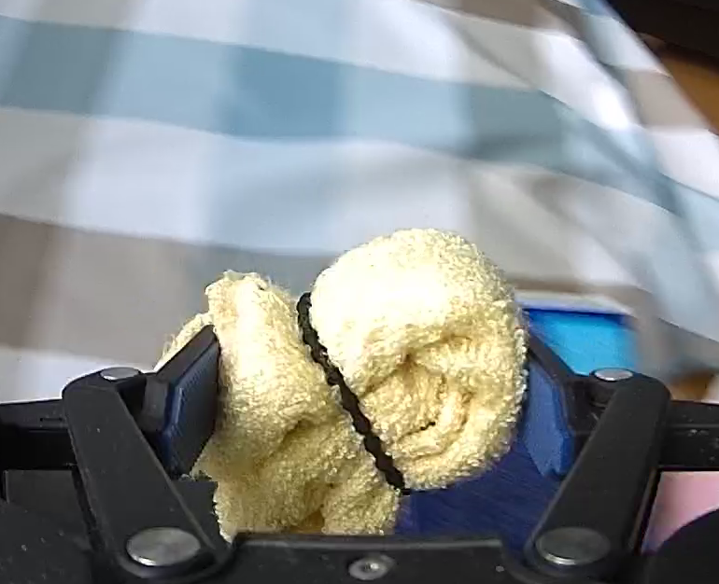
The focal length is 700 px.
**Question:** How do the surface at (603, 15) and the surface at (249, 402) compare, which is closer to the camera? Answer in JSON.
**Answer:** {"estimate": "surface at (249, 402)"}

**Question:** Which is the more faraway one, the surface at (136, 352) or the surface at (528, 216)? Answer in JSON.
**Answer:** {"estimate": "surface at (528, 216)"}

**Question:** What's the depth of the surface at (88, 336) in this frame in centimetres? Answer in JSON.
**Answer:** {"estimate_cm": 28}

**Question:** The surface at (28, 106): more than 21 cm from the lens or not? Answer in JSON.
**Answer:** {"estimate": true}

